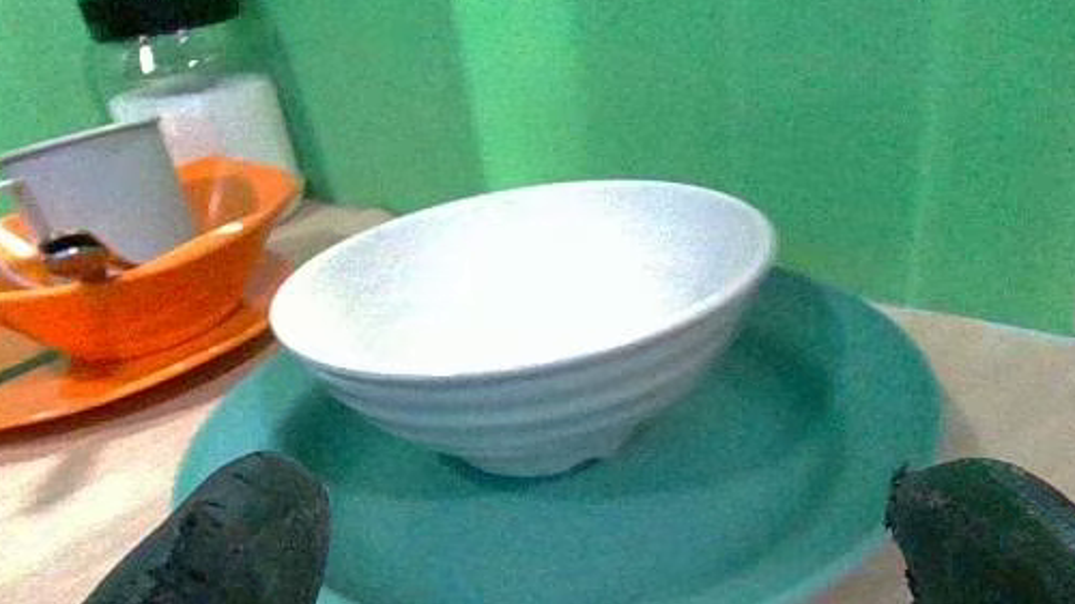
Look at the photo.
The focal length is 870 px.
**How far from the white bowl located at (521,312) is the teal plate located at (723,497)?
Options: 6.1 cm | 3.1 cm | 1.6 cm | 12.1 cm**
12.1 cm

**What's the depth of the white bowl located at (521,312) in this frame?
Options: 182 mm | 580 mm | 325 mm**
325 mm

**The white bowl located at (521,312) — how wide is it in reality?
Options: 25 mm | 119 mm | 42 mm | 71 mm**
119 mm

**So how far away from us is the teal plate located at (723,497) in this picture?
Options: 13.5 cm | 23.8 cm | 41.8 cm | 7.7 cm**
23.8 cm

